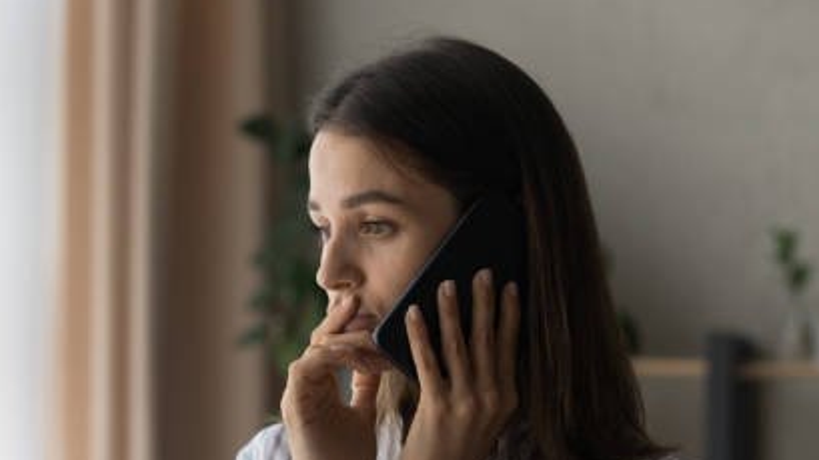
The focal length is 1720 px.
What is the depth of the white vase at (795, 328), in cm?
321.3
